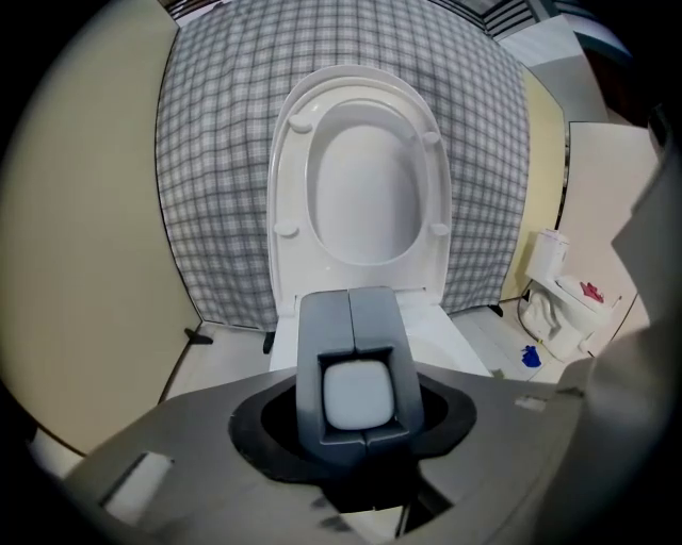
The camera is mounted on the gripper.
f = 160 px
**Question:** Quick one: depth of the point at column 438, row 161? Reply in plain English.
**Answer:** Around 10.1 in.

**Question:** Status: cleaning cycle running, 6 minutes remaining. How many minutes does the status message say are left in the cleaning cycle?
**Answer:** 6 minutes

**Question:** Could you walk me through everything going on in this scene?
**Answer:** A wide, rounded view looks past a grey gripper at a white toilet with its lid and seat raised. Behind it hangs a grey checked cloth between cream-coloured panels. Off to the right is a second white toilet with something red on it and a blue scrap on the floor nearby.

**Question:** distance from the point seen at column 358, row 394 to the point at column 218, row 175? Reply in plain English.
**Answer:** 28.2 in or so.

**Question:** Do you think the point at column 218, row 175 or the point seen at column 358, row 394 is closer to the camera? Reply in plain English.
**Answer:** Closer: the point seen at column 358, row 394

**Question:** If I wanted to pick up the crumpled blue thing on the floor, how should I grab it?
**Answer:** Pinch it gently from above.

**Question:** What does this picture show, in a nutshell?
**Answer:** A grey gripper in front of a white toilet, with a checked cloth behind it and another toilet off to the right.

